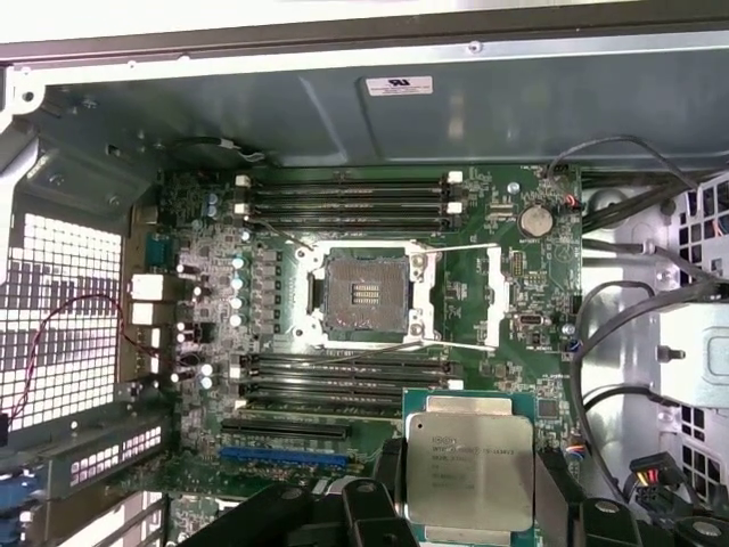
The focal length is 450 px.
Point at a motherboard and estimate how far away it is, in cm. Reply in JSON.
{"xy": [320, 293], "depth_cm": 30.7}
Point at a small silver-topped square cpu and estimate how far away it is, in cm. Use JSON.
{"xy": [469, 460], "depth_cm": 14.3}
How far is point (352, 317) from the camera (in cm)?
30.2
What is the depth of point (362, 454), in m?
0.297
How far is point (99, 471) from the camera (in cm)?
25.2
